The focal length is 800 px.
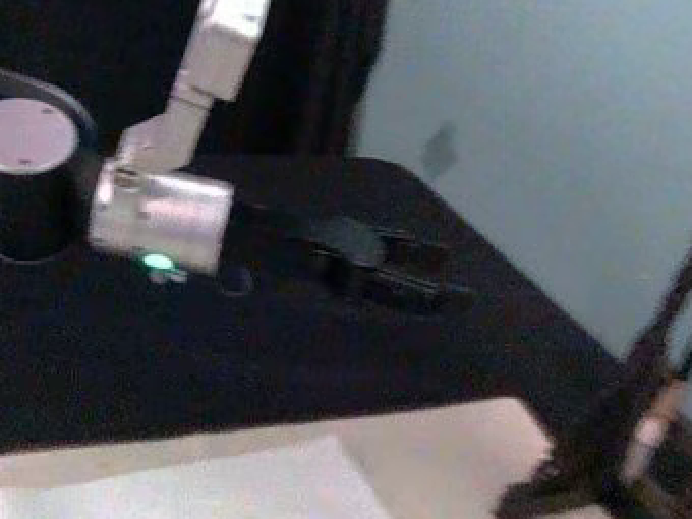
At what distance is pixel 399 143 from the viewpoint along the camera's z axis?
101.9cm

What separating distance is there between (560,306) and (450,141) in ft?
0.82

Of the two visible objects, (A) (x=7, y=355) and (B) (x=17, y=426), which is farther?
(A) (x=7, y=355)

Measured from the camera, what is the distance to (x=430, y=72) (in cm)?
95.0

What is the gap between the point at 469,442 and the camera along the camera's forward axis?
55.4cm

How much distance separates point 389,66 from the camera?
1030 millimetres

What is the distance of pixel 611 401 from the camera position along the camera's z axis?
465 mm

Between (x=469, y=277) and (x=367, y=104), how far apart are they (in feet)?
1.32

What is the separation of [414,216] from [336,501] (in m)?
0.45

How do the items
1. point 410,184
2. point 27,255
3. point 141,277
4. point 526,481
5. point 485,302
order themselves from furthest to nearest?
point 410,184 > point 485,302 > point 141,277 > point 526,481 > point 27,255

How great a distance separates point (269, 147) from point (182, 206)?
0.67 meters

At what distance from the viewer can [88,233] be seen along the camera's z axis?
0.46 m

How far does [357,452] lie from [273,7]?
2.180ft

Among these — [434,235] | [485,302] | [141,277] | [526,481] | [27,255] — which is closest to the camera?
[27,255]

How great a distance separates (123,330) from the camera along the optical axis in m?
0.59

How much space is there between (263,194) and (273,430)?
0.38 metres

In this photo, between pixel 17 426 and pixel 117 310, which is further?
pixel 117 310

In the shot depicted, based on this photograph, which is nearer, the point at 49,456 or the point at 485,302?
the point at 49,456

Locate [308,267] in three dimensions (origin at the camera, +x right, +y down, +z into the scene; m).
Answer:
(-0.022, 0.005, 0.461)

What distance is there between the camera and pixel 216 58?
1.172ft

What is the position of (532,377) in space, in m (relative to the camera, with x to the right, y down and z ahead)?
(0.147, 0.094, 0.642)

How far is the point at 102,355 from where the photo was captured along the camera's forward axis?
0.56 meters

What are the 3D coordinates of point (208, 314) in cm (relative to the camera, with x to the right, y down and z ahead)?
(-10.9, 4.4, 62.9)
